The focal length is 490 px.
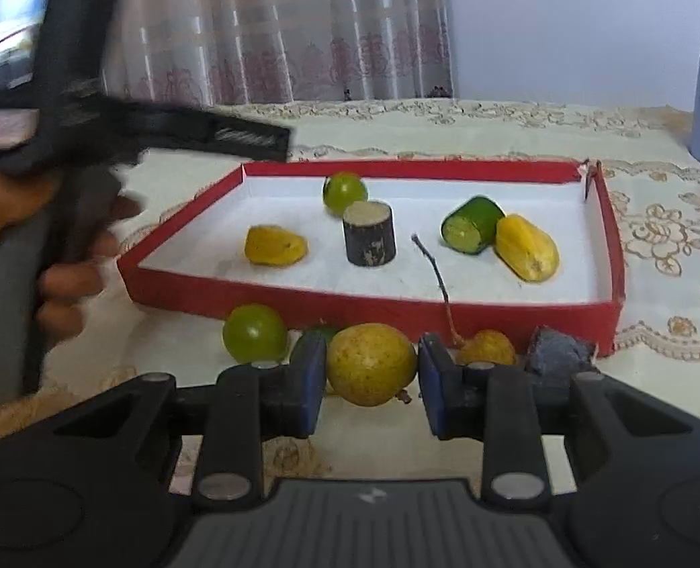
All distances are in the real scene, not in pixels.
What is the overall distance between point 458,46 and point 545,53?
0.925 feet

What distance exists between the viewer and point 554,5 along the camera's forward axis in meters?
1.056

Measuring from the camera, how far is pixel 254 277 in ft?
1.128

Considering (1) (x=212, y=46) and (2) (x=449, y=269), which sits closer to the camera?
(2) (x=449, y=269)

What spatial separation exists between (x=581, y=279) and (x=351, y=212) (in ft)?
0.512

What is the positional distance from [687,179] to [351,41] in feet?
3.413

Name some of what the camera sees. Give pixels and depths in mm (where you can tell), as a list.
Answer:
- dark cylinder (368, 235): 321 mm
- yellow round fruit (371, 363): 130 mm
- tray (373, 304): 253 mm
- small yellow fruit (486, 350)

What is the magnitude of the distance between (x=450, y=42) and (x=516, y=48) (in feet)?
0.721

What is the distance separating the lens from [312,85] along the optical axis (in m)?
1.136

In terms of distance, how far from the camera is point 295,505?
58 millimetres

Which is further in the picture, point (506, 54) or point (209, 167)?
point (506, 54)

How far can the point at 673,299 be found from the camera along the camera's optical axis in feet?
0.848

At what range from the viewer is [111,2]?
15.6 centimetres

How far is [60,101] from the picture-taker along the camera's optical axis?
0.469 feet

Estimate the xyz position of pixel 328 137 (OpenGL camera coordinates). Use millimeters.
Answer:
(-28, 181, -604)

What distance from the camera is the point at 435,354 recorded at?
0.379ft

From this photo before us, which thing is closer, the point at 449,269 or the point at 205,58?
the point at 449,269

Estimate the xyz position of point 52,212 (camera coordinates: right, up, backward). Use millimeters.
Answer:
(-122, 26, -178)
